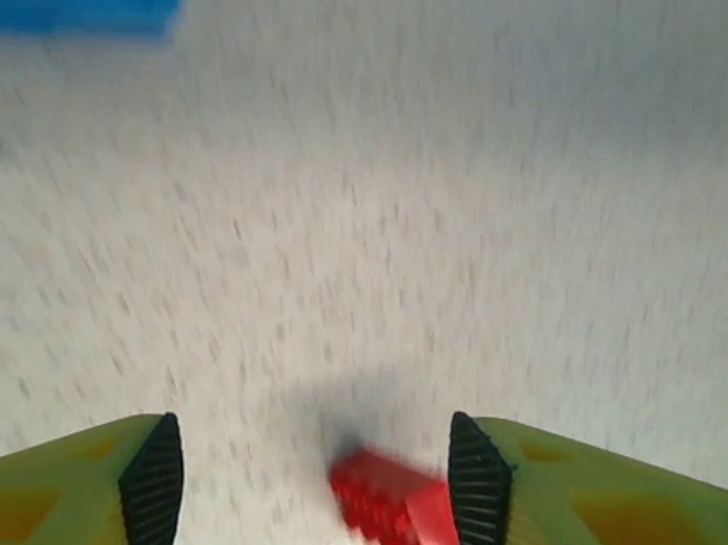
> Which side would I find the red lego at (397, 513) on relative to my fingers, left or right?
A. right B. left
A
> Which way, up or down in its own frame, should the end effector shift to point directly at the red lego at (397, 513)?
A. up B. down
B
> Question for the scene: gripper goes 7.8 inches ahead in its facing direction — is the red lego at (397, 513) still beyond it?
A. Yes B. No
B
